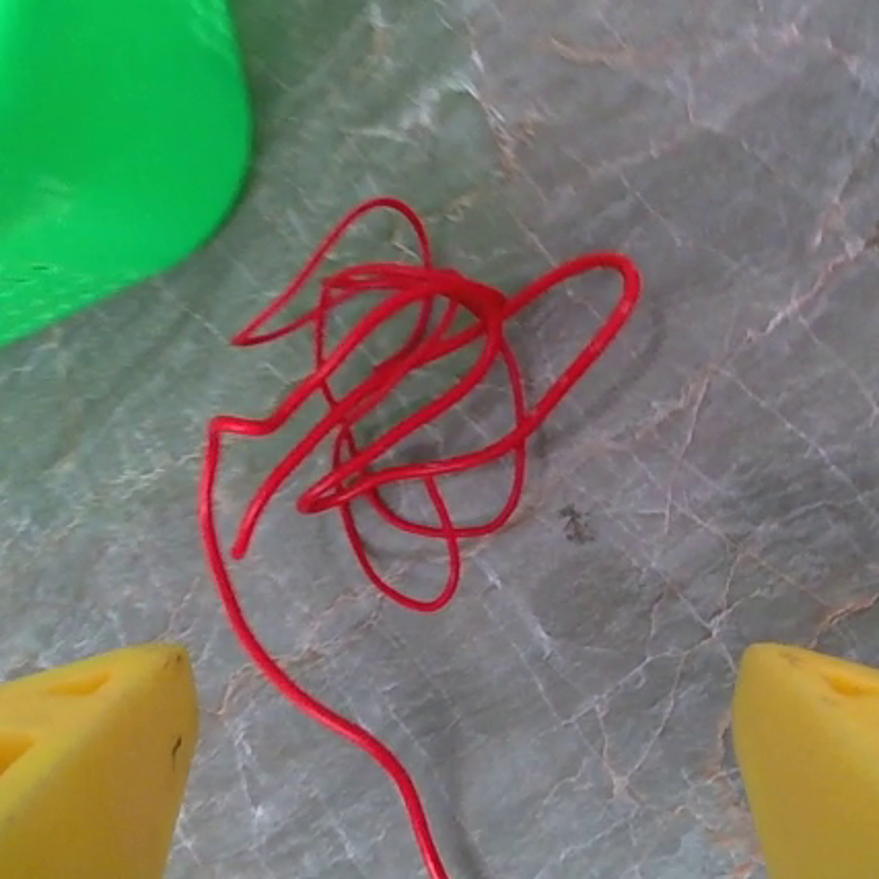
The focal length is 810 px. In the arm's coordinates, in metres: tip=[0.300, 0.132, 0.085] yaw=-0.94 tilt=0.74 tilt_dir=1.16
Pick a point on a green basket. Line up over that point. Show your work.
Green basket: pixel (44, 141)
Spot straight below the gripper: (612, 613)
Offset right in the image: about -0.073 m
Offset up in the image: about 0.079 m
Image right, in the arm's axes = (cos(yaw), sin(yaw)) = (cos(-0.94), sin(-0.94)) = (0.590, -0.808)
Image up, in the arm's axes = (-sin(yaw), cos(yaw)) = (0.808, 0.590)
Move = offset right * image right + offset up * image up = -0.073 * (0.590, -0.808) + 0.079 * (0.808, 0.590) = (0.021, 0.106) m
New position = tip + move = (0.300, 0.132) + (0.021, 0.106) = (0.321, 0.238) m
Distance to move = sqrt(0.021^2 + 0.106^2) = 0.108 m
Lined up already (within 0.02 m)? 0.108 >= 0.02, so no
